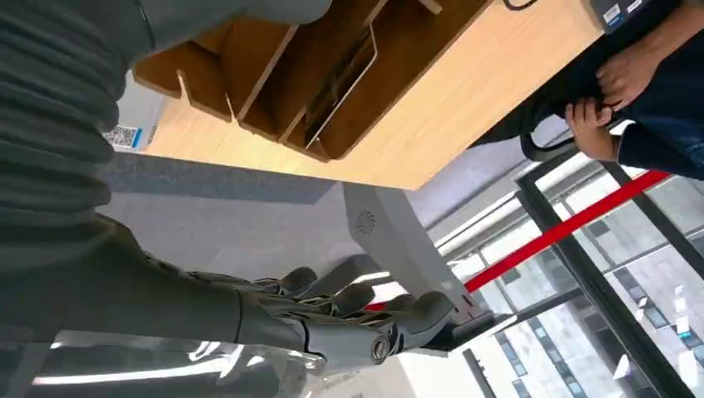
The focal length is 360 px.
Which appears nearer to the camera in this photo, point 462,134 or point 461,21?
point 461,21

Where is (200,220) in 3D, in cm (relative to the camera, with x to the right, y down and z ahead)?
(-82.0, 10.5, 193.3)

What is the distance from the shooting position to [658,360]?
2.11 meters

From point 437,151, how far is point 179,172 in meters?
1.36

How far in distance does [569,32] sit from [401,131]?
23.0 centimetres

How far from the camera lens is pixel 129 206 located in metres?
1.65

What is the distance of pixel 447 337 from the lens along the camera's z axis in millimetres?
1009

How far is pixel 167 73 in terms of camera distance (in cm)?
18.2

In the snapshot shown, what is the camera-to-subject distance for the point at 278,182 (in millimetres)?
1901

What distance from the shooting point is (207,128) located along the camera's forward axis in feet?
1.09

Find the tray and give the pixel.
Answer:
(274, 75)

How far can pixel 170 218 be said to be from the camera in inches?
71.79

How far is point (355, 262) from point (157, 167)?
2023mm

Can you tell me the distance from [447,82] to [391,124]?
0.267ft

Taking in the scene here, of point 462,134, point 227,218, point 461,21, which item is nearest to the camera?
point 461,21

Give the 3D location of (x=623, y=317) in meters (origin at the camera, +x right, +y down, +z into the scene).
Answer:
(1.714, 0.733, 2.247)

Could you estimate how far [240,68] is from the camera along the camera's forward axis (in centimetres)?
19.1

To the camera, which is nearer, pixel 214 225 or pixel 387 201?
pixel 387 201
